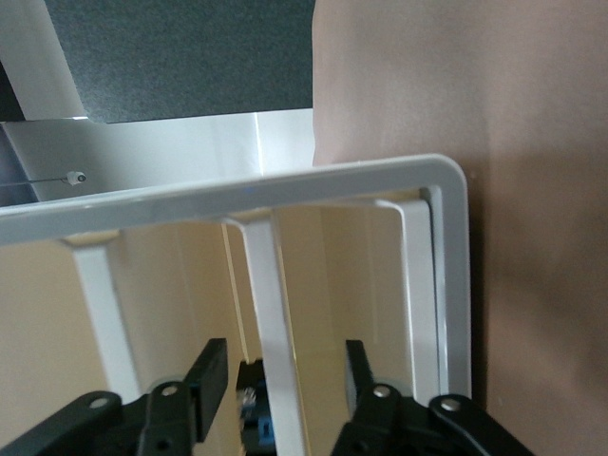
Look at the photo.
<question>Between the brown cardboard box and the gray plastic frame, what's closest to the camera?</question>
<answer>the brown cardboard box</answer>
